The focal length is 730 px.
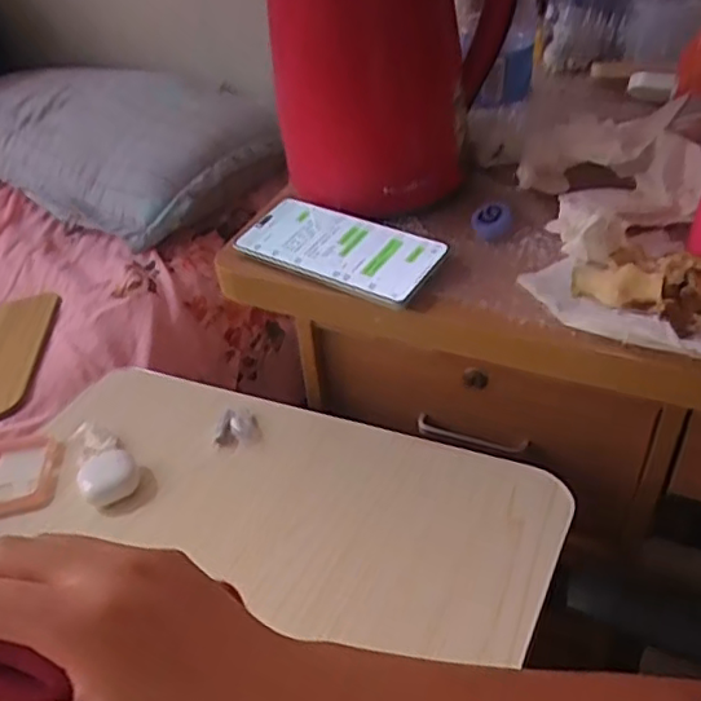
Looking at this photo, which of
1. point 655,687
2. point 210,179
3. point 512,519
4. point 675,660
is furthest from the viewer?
point 210,179

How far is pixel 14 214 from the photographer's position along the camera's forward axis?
977 mm

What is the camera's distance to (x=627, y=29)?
102.4 centimetres

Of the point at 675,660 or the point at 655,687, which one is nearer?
the point at 655,687

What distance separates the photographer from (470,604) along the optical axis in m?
0.532

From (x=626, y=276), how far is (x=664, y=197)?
0.139 meters

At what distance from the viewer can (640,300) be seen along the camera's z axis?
0.466 m

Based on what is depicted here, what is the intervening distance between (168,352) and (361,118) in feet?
1.177

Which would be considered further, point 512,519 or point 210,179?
point 210,179

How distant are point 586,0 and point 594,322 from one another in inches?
17.90

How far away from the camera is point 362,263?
1.747 feet

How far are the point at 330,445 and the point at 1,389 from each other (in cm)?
34.2

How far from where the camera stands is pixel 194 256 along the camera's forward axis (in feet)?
2.904

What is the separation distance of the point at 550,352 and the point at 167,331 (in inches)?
18.06

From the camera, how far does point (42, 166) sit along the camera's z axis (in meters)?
0.966

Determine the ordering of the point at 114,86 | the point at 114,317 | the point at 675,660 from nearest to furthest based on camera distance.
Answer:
1. the point at 675,660
2. the point at 114,317
3. the point at 114,86

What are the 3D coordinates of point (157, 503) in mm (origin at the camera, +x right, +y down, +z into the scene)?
(-159, 126, 598)

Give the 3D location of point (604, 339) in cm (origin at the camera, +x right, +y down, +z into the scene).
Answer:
(16.0, -0.7, 45.8)

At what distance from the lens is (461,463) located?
566 millimetres

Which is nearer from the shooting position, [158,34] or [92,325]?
[92,325]

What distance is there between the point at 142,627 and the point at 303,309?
1.077ft

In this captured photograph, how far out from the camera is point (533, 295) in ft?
1.650

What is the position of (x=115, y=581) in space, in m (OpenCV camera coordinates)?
(-0.081, 0.080, 0.252)
